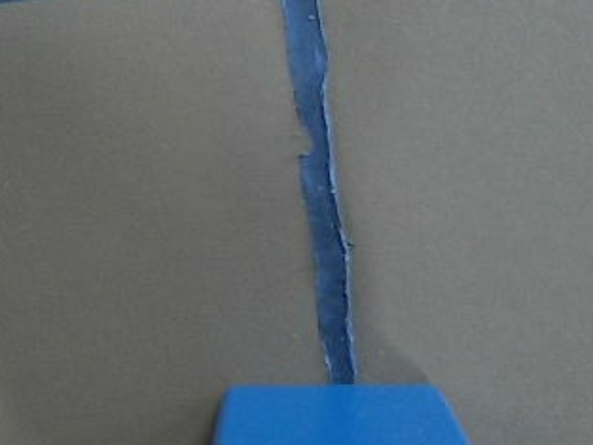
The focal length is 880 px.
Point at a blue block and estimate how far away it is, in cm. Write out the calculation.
Location: (287, 438)
Opposite edges: (215, 443), (465, 434)
Size in the image = √((465 - 215)² + (443 - 434)²) = 250 px
True size ≈ 4.9 cm
Depth = focal length · true size / size in the image = 880 · 4.9 / 250 = 17.2 cm
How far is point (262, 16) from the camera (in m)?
0.20
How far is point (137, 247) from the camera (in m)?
0.20
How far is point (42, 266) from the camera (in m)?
0.20
